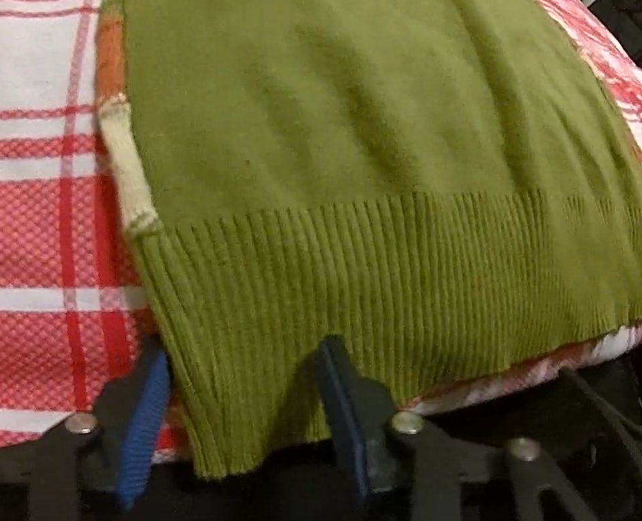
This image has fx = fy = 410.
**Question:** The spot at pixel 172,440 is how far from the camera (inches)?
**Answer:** 4.4 inches.

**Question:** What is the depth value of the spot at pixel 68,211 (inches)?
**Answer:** 3.8 inches.

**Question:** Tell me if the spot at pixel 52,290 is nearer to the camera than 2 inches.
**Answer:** Nope.

